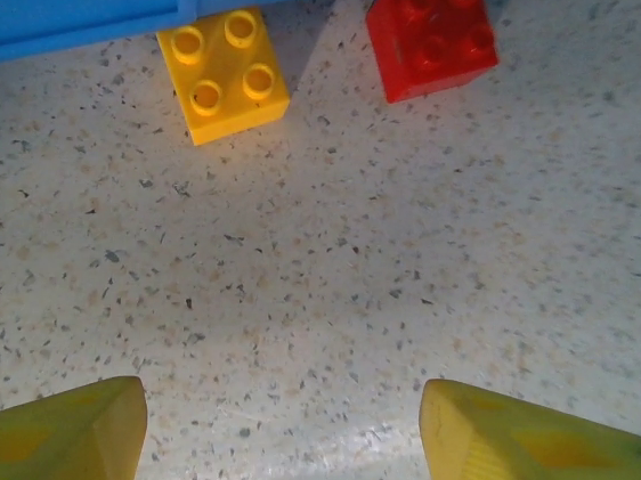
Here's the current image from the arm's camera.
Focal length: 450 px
<question>Suppose the yellow brick seen at <225, 75> gets packed so it sits right over the red brick seen at <435, 35>. In the photo, does the yellow brick seen at <225, 75> move left or right?</question>
<answer>right</answer>
<question>From the camera's view, which side of the yellow brick seen at <225, 75> faces away from the red brick seen at <435, 35>, right or left, so a sideways reach there won't hit the red brick seen at <435, 35>?</question>
<answer>left</answer>
